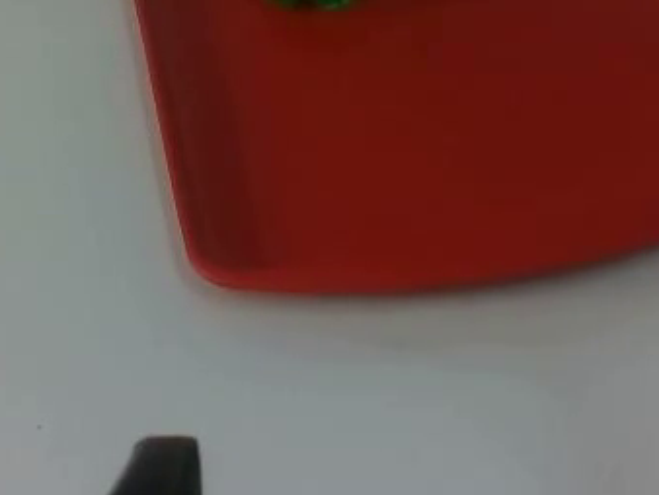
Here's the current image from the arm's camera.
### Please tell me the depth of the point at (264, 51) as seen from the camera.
0.553 metres

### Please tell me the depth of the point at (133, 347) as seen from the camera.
0.458 metres

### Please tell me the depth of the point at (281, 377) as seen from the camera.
0.453 metres

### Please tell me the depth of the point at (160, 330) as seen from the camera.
0.463 metres

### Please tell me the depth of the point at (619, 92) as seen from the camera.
0.541 metres

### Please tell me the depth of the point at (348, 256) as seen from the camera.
0.484 metres

